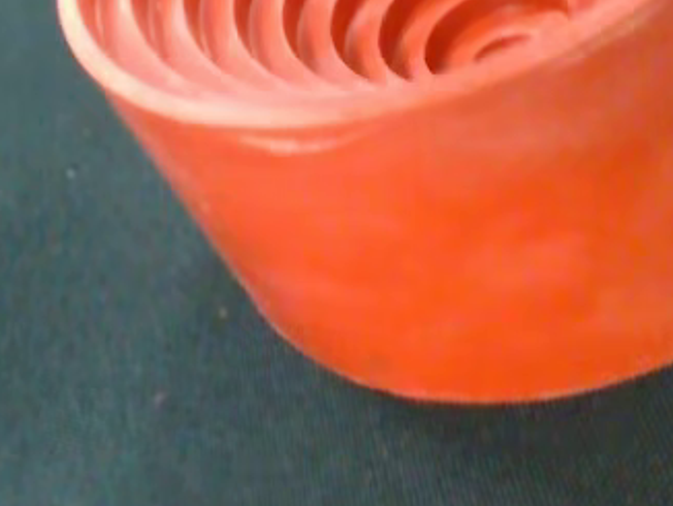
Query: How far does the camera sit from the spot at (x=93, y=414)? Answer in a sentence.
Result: The spot at (x=93, y=414) lies at roughly 0.176 m from the camera.
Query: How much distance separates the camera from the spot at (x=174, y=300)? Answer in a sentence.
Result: In this image, the depth of the spot at (x=174, y=300) is roughly 0.184 m.
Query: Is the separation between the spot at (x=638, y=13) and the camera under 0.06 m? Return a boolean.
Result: False
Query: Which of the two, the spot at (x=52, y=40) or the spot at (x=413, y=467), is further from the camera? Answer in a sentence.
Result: Ranking the spot at (x=52, y=40) and the spot at (x=413, y=467) by depth, the farther comes out as the spot at (x=52, y=40).
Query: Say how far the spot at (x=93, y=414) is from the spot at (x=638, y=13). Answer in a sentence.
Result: The Euclidean distance from the spot at (x=93, y=414) to the spot at (x=638, y=13) measures 0.098 m.
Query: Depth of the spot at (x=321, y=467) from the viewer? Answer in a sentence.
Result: The photo places the spot at (x=321, y=467) at a depth of 0.156 m.
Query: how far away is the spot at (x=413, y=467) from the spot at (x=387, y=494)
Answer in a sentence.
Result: The estimated distance from the spot at (x=413, y=467) to the spot at (x=387, y=494) is 0.004 m.
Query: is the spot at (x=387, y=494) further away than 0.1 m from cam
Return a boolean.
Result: True
